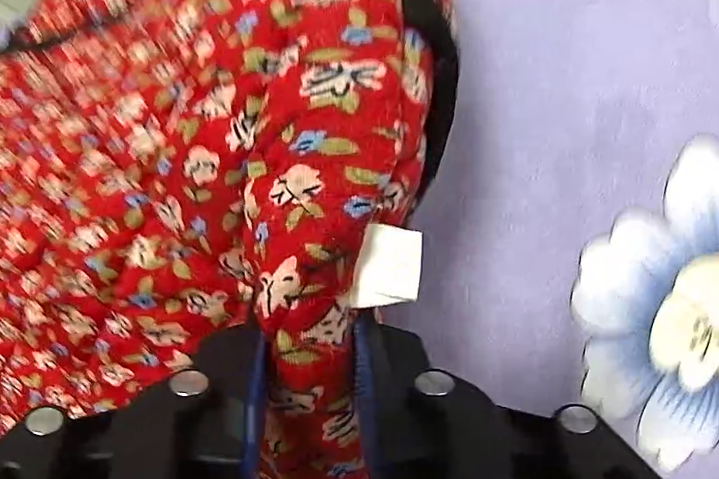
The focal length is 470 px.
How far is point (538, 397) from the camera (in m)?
0.180
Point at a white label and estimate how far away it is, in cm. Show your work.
Location: (392, 267)
Opposite edges: (381, 306), (392, 226)
Size in pixels = √((392 - 381)² + (306 - 226)²) = 81 px
Physical size ≈ 1.9 cm
Distance = focal length × physical size / size in pixels = 470 × 1.9 / 81 = 11.0 cm
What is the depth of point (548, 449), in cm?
6.2
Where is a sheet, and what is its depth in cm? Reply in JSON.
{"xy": [659, 54], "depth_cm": 18.4}
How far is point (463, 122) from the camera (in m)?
0.225
